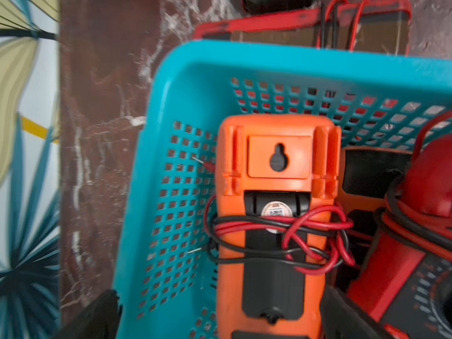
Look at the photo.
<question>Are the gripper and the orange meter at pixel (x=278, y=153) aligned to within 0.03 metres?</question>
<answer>No.</answer>
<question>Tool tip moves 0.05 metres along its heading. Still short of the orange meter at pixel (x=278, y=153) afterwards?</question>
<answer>Yes.</answer>
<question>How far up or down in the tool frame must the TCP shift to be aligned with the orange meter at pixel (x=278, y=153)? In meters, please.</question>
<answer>0.039 metres up.</answer>
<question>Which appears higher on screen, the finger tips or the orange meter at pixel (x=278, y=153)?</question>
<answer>The orange meter at pixel (x=278, y=153).</answer>
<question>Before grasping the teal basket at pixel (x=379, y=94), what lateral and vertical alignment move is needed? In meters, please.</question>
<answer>0.087 metres to the right / 0.074 metres up.</answer>
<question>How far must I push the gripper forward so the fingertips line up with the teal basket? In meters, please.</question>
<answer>0.060 metres.</answer>
